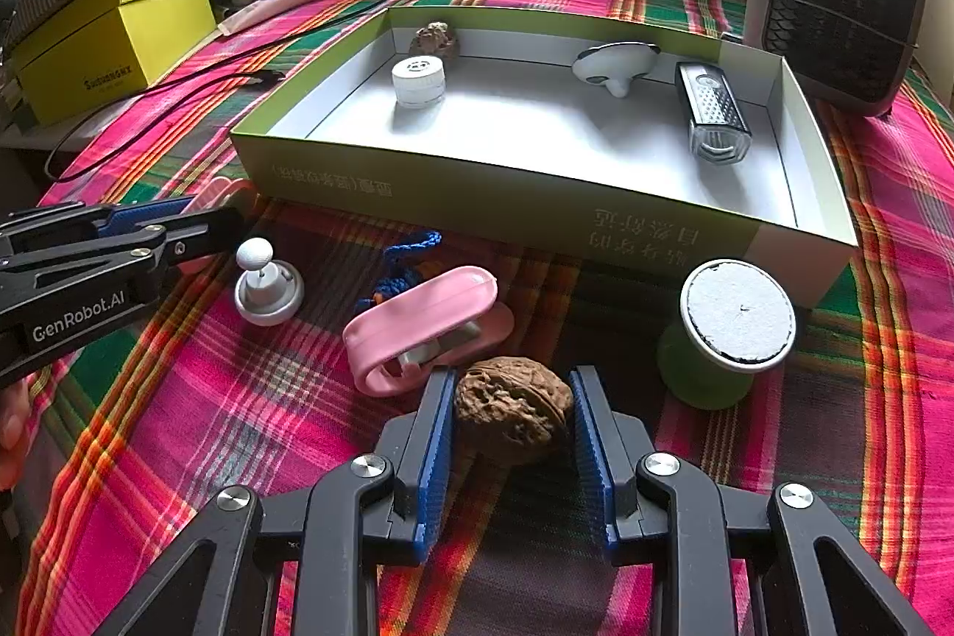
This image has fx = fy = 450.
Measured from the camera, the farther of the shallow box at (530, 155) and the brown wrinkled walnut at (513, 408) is the shallow box.
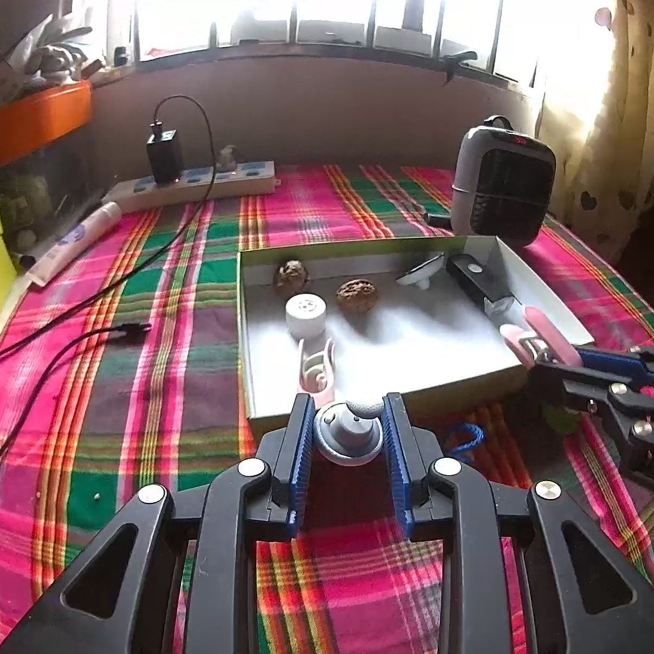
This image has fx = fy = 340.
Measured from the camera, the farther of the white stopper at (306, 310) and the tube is the tube.
